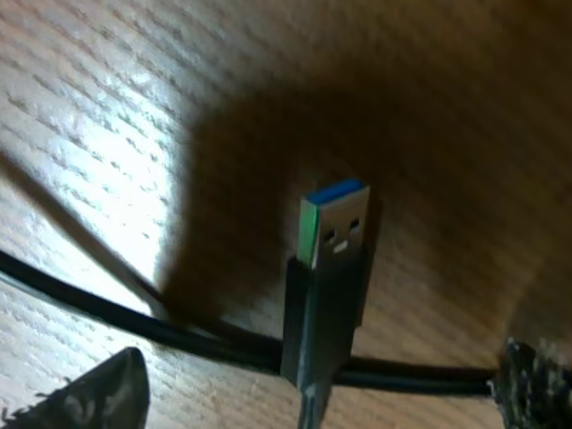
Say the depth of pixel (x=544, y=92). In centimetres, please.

about 7.8 centimetres

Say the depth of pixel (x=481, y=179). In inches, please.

about 3.3 inches

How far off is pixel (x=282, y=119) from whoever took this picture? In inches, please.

about 3.3 inches

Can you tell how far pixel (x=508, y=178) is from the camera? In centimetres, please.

about 8.4 centimetres

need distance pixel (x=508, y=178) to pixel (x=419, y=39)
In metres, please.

about 0.031 metres

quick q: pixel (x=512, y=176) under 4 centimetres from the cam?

nope

